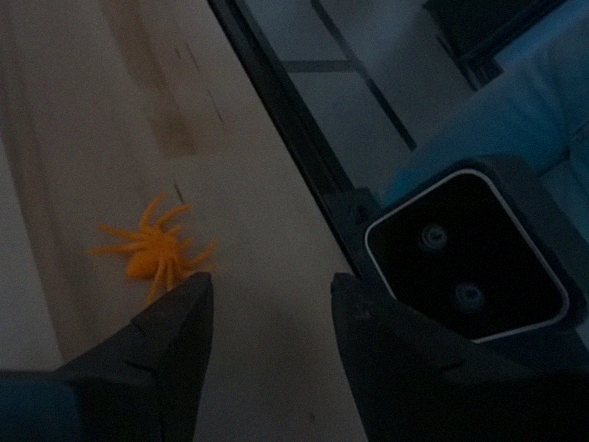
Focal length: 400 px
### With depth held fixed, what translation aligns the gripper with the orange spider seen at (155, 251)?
Left 33 millimetres; up 11 millimetres.

